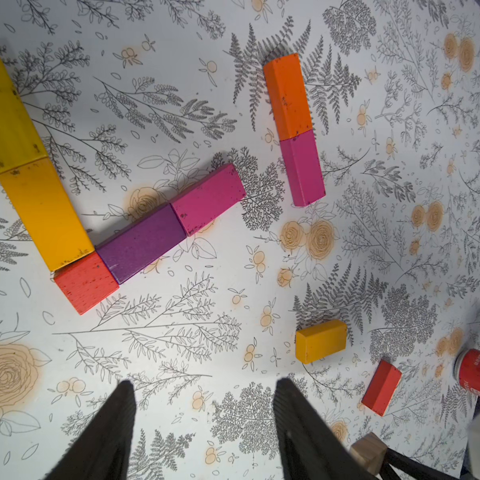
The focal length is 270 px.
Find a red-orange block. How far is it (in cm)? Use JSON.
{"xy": [85, 283], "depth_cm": 17.9}
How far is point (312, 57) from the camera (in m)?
0.255
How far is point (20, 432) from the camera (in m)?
0.186
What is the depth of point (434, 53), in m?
0.331
